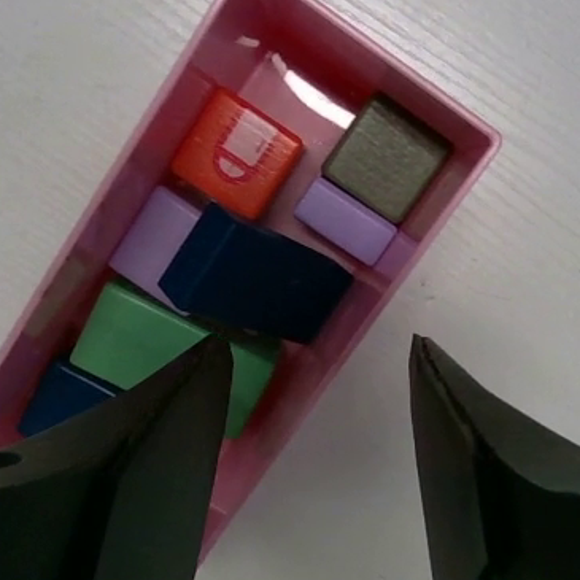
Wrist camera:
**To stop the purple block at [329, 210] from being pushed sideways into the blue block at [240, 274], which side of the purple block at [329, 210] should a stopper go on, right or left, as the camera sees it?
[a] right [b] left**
b

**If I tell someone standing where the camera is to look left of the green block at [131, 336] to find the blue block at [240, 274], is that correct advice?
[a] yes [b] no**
b

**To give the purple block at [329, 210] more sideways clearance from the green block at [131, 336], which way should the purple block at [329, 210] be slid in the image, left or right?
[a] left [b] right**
b

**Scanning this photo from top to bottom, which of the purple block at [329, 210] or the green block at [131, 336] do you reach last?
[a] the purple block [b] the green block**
b

